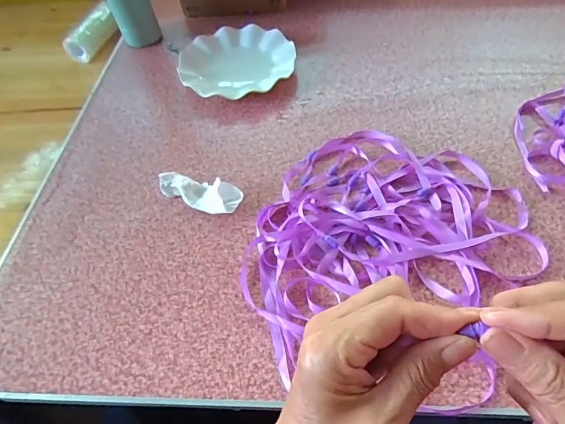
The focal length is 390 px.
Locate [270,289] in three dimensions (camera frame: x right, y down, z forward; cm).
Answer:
(-1.2, 8.1, 41.0)

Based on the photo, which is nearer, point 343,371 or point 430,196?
point 343,371

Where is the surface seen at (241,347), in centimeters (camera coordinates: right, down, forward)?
(-3.9, 13.0, 38.0)

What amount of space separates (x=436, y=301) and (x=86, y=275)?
37.3 centimetres

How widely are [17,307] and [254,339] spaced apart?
0.836ft

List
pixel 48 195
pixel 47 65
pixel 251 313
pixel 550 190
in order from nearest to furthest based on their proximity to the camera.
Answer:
1. pixel 251 313
2. pixel 550 190
3. pixel 48 195
4. pixel 47 65

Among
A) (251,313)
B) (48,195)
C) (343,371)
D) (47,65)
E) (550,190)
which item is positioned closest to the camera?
(343,371)

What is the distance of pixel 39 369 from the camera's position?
1.263 ft

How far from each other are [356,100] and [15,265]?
47.9cm

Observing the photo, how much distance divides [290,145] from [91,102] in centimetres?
32.2

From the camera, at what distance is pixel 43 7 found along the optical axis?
82.9 cm

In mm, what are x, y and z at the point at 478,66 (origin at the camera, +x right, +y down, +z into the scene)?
(304, -226, 594)

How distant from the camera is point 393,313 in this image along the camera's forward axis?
19.0 centimetres

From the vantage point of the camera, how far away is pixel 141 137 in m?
0.561

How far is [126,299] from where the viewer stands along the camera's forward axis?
42.0 centimetres

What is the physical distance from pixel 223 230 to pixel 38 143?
0.373 m

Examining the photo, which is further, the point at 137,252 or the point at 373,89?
the point at 373,89

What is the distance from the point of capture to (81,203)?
0.497 meters

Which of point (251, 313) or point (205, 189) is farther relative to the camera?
point (205, 189)

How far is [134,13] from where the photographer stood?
0.645 meters

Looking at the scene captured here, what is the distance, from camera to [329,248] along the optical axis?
0.420m

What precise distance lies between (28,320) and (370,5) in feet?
2.372

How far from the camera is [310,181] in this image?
47.7 centimetres
